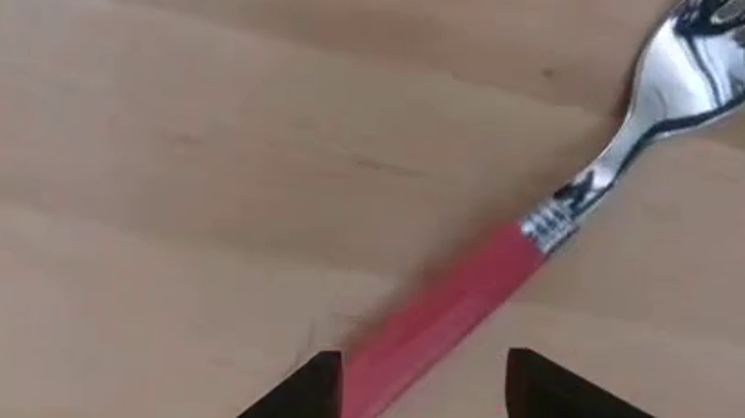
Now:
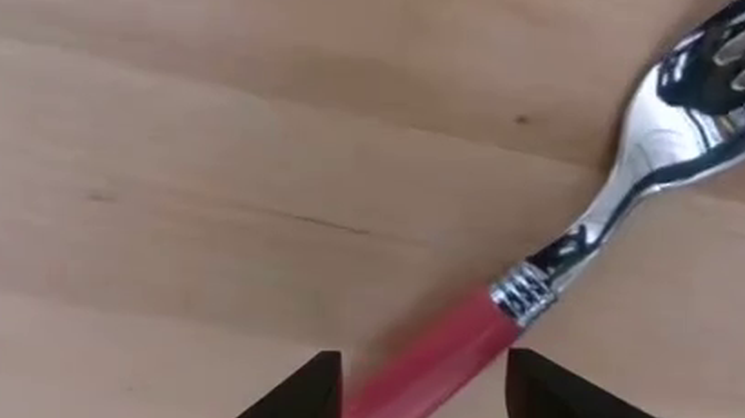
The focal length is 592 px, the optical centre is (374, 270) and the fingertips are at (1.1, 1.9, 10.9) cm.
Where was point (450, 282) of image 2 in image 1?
[482, 215]
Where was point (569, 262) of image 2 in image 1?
[590, 198]
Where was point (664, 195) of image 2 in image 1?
[670, 141]
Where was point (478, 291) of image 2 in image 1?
[509, 223]
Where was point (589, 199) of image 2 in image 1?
[604, 143]
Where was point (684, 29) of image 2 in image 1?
out of view
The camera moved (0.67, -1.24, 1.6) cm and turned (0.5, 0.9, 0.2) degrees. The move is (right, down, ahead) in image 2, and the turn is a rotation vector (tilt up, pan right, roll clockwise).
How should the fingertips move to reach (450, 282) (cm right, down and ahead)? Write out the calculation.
Match in image 1: (482, 215)
Lens distortion: small
With the camera's turn undone = (482, 215) rotated by (-0.5, -0.9, -0.2) degrees = (472, 220)
Parallax in y = 220 - 282 = -62 px
Pixels from centre = 220 - 270 = -50 px
Depth = (focal length × move down - pixels from centre × move ahead) / parallax = (592 × (-1.24) - (-50) × 1.6) / (-62) = (-734.08 - (-80)) / (-62) = -654.08 / (-62) = 10.5 cm
Right of the camera = (x - centre x) × depth / focal length = (450 - 374) × 10.5 / 592 = 1.3 cm
Down from the camera = (y - centre y) × depth / focal length = (282 - 270) × 10.5 / 592 = 0.2 cm
Offset = (right, down, depth) - fingertips = (1.3, 0.2, 10.5) - (1.1, 1.9, 10.9) = (0.2, -1.7, -0.4) cm
Is that point where the fingertips would close? maybe
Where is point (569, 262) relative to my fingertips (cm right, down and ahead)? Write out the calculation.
Match in image 1: (590, 198)
Lens distortion: small
With the camera's turn undone = (590, 198) rotated by (-0.5, -0.9, -0.2) degrees = (579, 203)
Parallax in y = 203 - 262 = -59 px
Pixels from centre = 203 - 270 = -67 px
Depth = (focal length × move down - pixels from centre × move ahead) / parallax = (592 × (-1.24) - (-67) × 1.6) / (-59) = (-734.08 - (-107.2)) / (-59) = -626.88 / (-59) = 10.6 cm
Right of the camera = (x - centre x) × depth / focal length = (569 - 374) × 10.6 / 592 = 3.5 cm
Down from the camera = (y - centre y) × depth / focal length = (262 - 270) × 10.6 / 592 = -0.1 cm
Offset = (right, down, depth) - fingertips = (3.5, -0.1, 10.6) - (1.1, 1.9, 10.9) = (2.4, -2.0, -0.3) cm
Is that point where the fingertips would close? no
